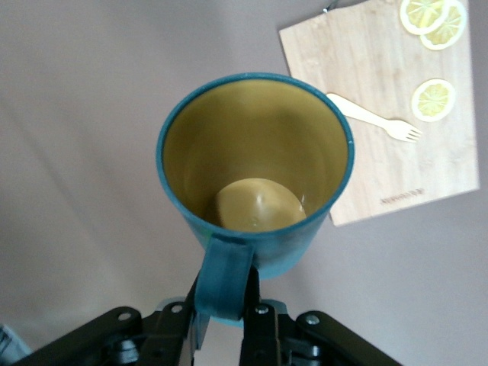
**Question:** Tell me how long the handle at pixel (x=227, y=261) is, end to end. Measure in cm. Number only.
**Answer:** 2.8

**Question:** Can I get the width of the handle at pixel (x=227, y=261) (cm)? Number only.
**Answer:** 1.8

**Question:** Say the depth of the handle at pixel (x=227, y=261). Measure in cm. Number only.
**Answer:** 11.2

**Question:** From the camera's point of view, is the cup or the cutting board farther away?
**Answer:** cutting board

